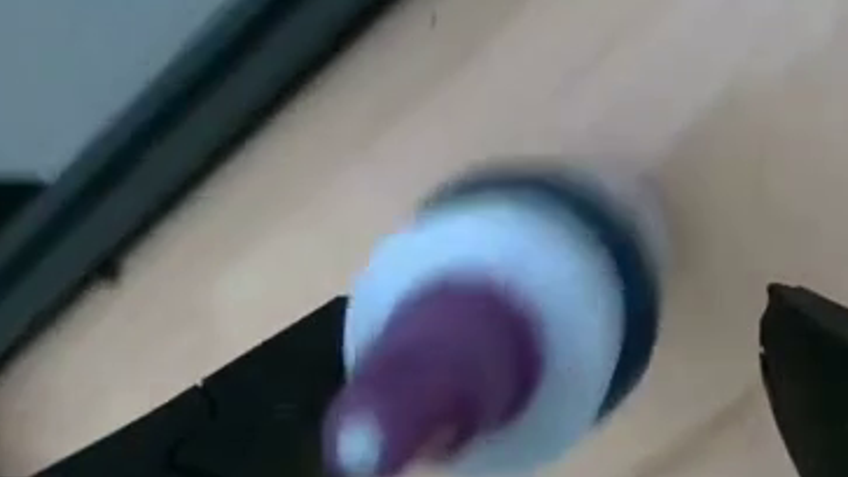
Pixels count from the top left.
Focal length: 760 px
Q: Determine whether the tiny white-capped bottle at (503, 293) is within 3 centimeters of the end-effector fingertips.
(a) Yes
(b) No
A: (b) No
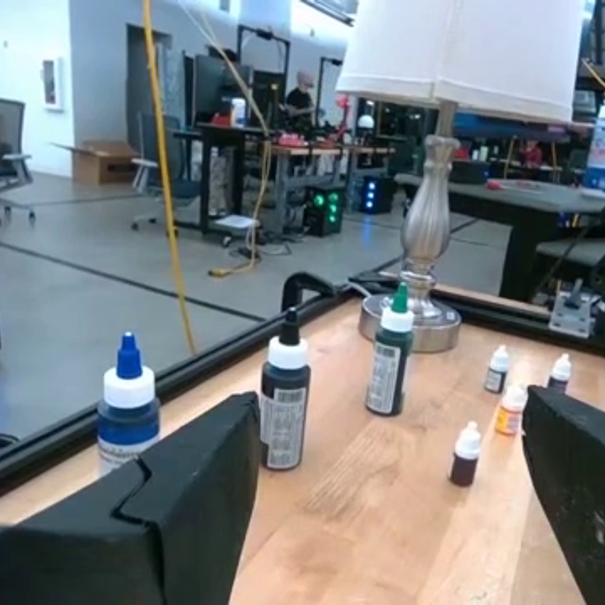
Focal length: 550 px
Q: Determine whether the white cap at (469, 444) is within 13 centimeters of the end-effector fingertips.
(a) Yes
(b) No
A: (b) No
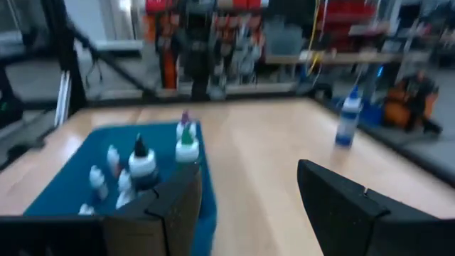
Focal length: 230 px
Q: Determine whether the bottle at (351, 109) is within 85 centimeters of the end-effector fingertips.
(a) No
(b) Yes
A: (b) Yes
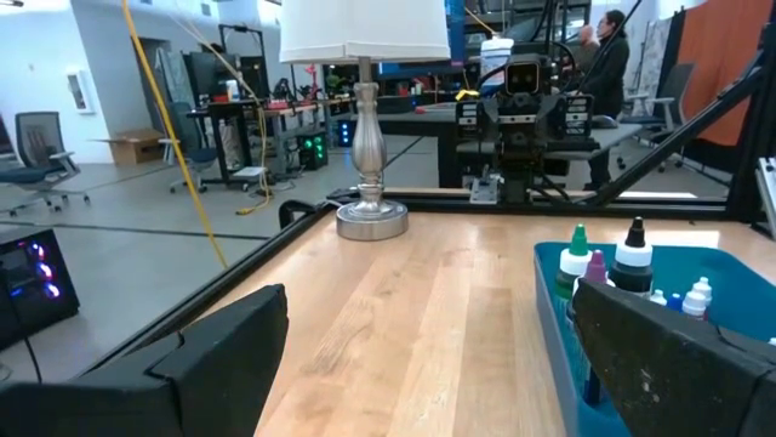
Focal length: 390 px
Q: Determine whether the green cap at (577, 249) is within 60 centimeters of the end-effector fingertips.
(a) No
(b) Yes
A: (b) Yes
